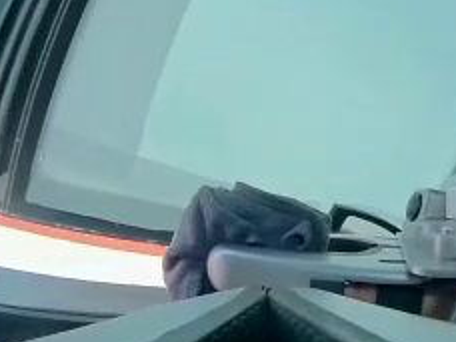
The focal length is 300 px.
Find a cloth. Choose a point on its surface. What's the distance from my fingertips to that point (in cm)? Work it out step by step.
Where the fingertips would meet: pixel (283, 276), depth: about 11.0 cm
Cloth: pixel (251, 217), depth: about 15.7 cm
Forward = object depth - fingertip depth = 15.7 - 11.0 = 4.7 cm
Right of the fingertips: about -1.4 cm
Down from the fingertips: about -1.1 cm
Straight-line distance = sqrt(forward^2 + right^2 + down^2) = sqrt(4.7^2 + (-1.4)^2 + (-1.1)^2) = 5.0 cm
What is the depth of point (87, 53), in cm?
23.9
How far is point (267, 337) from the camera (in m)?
0.097
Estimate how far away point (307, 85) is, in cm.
37.2
